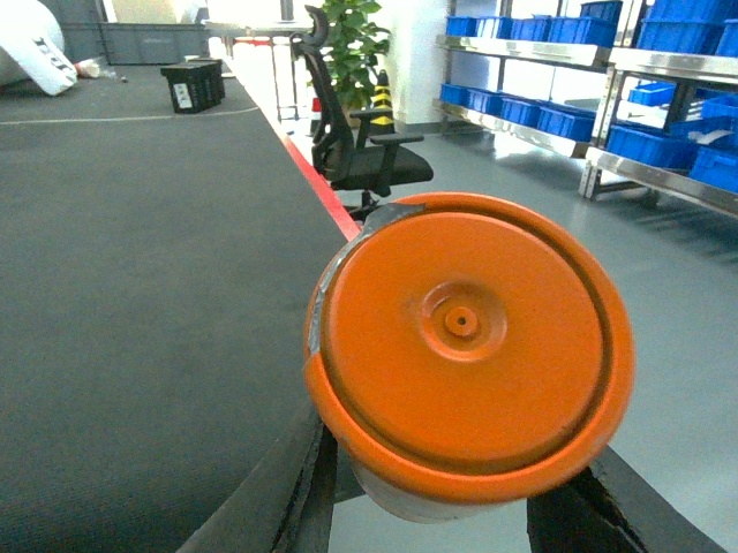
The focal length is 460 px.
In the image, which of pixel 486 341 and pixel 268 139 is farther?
pixel 268 139

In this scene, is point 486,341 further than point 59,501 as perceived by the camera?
No

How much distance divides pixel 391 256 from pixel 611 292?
32mm

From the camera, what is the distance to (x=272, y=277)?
579mm

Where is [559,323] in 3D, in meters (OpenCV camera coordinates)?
(0.026, 0.005, 0.065)

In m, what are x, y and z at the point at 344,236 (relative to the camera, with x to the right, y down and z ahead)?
(-0.048, -0.074, 0.686)

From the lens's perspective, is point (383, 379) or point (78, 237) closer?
point (383, 379)

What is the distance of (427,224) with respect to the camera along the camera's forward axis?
0.069 metres

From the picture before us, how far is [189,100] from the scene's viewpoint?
1438 millimetres

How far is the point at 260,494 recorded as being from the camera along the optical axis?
65 mm

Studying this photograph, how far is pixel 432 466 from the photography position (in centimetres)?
6.3

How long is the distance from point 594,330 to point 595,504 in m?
0.025

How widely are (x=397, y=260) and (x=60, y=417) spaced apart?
41.9 centimetres

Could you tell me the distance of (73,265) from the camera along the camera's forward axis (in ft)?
1.947

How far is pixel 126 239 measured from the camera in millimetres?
668

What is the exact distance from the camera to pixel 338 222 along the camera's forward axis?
73.6cm

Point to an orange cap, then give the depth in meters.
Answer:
[467, 347], 0.066 meters
